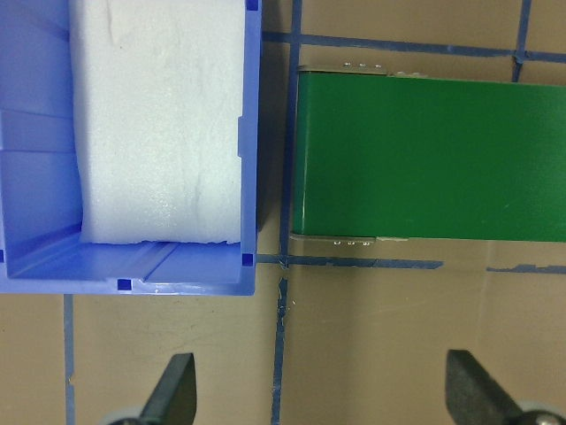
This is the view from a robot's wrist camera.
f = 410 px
For alignment with the blue bin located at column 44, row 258, the direction of travel is left.
Ignoring sideways offset, the blue bin is ahead of the fingertips along the gripper's axis by 20 cm.
